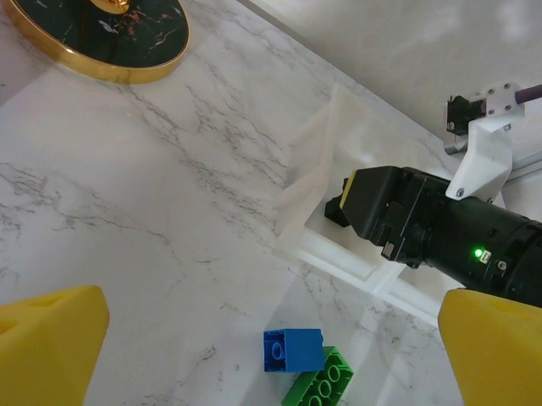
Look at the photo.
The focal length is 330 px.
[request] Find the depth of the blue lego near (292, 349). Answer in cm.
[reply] The blue lego near (292, 349) sits about 25.8 cm away.
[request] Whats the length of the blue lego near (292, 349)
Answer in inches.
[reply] Estimated 1.9 in.
